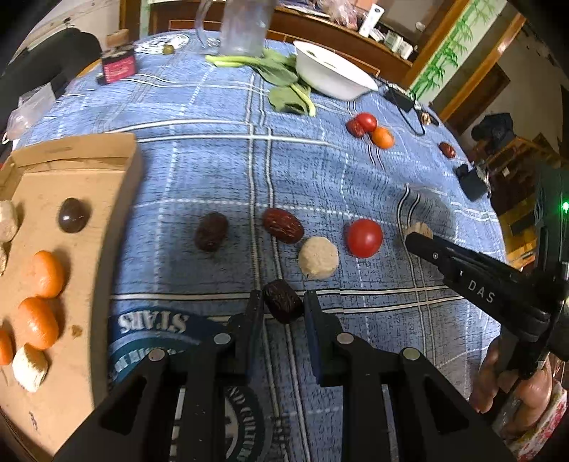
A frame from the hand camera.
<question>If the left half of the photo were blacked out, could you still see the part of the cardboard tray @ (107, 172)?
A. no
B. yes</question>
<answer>A.</answer>
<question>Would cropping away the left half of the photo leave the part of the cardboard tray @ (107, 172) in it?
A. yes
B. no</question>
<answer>B.</answer>
